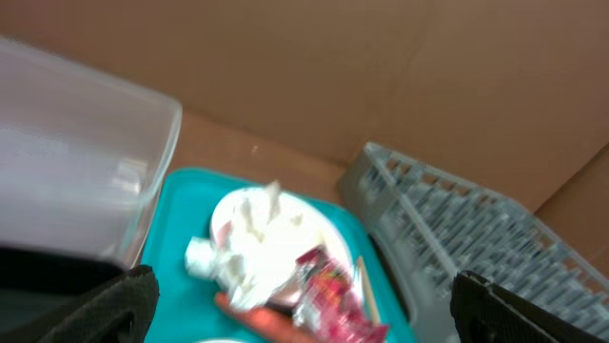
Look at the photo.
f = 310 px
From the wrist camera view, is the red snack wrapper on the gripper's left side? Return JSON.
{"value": false}
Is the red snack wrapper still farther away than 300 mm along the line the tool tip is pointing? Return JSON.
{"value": false}
